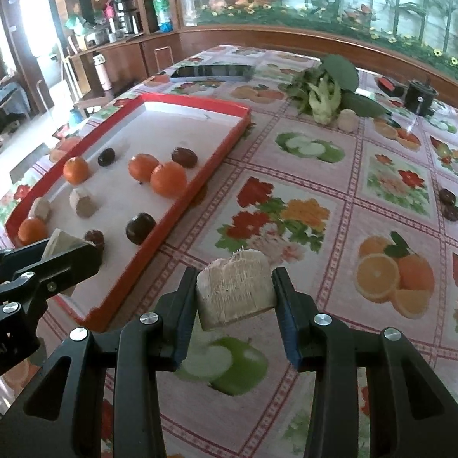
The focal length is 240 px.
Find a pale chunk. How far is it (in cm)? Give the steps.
Pixel: (233, 288)
Edge pixels: (197, 300), (270, 275)
Size in the image = √((270 − 197)² + (300 − 275)²) = 77 px
True size ≈ 3.3 cm
Distance = focal length × true size / size in the image = 240 × 3.3 / 77 = 10.3 cm
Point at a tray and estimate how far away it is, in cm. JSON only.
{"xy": [153, 124], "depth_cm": 32.4}
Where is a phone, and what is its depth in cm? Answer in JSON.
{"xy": [214, 71], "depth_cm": 43.0}
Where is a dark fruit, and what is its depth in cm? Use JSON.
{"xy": [141, 225], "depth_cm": 19.1}
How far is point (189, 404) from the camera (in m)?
0.122
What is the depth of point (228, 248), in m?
0.198
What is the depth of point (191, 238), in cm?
20.6
